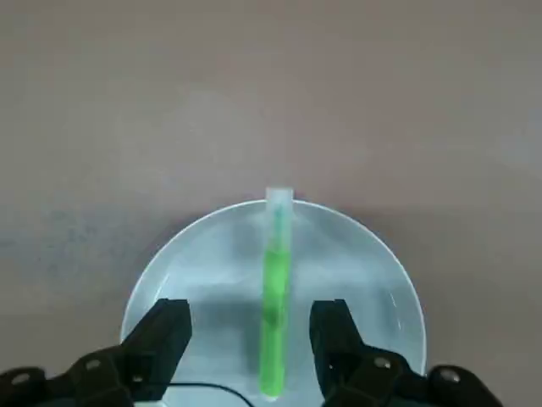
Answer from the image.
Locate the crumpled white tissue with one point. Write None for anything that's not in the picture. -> None
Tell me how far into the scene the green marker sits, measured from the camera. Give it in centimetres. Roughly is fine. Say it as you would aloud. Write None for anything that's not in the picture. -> twenty centimetres
